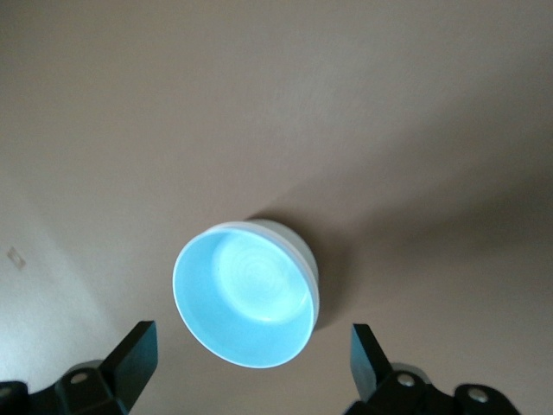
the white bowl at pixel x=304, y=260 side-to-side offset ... Right by 3.1 cm
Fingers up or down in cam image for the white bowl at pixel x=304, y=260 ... Up
